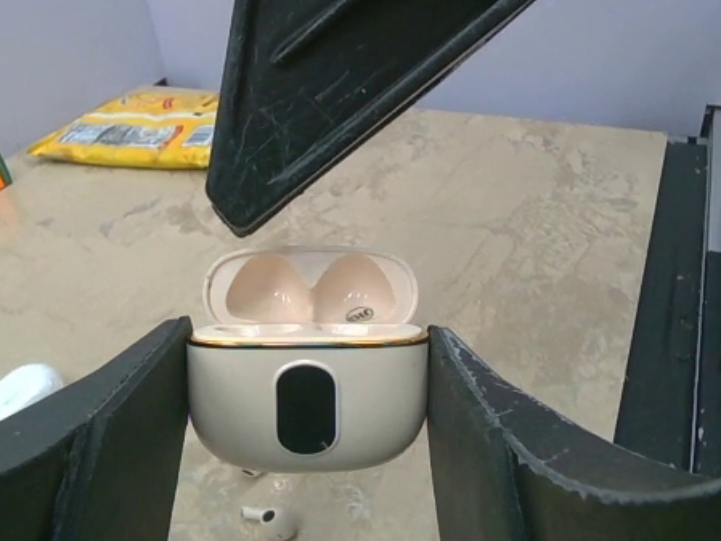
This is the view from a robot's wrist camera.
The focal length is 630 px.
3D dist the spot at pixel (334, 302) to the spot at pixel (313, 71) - 55 mm
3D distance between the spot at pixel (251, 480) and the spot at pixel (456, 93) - 548 mm
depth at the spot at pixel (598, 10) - 628 mm
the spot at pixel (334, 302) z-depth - 154 mm
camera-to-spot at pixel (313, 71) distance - 131 mm
